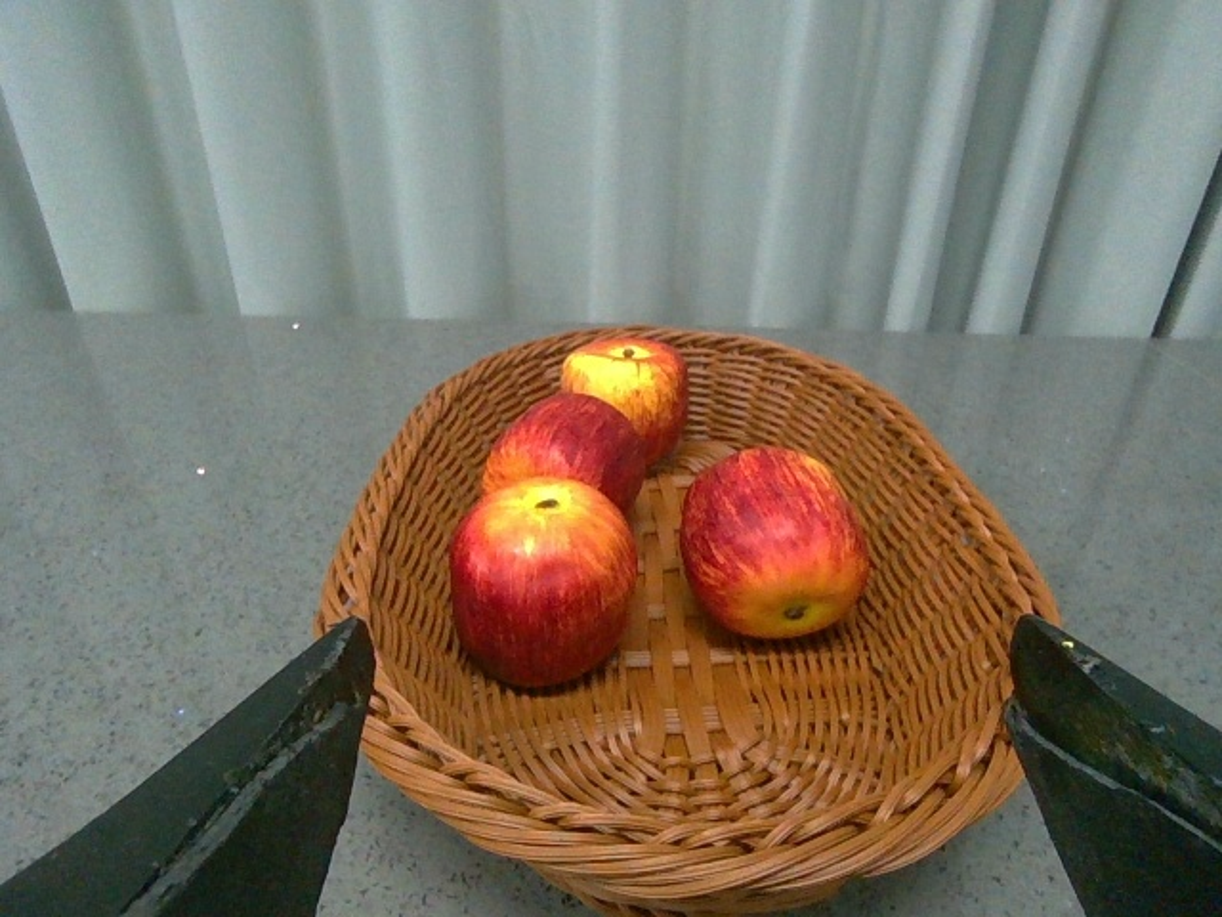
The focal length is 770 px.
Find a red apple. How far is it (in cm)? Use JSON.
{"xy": [774, 553], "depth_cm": 26.7}
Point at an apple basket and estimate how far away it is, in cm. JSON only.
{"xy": [718, 772], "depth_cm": 24.8}
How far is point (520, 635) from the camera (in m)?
0.253
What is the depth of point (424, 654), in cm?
26.4
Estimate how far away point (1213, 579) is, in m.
0.364
